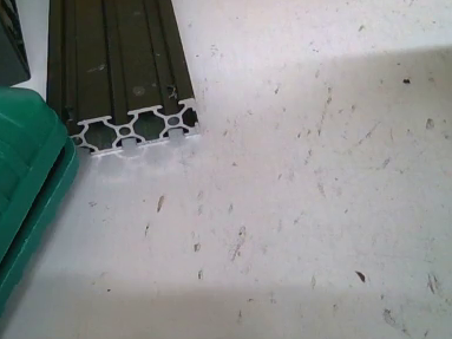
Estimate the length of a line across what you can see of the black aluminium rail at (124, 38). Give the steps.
Actual size: about 5.9 cm
Edges: (47, 56), (178, 27)
Apparent size = sqrt((178 - 47)^2 + (56 - 27)^2) = 134 px
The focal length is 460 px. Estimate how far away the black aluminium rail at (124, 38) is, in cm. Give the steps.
Depth = focal length * actual size / apparent size = 460 * 5.9 / 134 = 20.3 cm
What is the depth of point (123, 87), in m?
0.187
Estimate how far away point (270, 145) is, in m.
0.182
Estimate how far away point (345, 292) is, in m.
0.145
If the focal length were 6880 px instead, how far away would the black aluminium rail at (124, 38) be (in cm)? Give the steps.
Depth = focal length * actual size / apparent size = 6880 * 5.9 / 134 = 302.9 cm
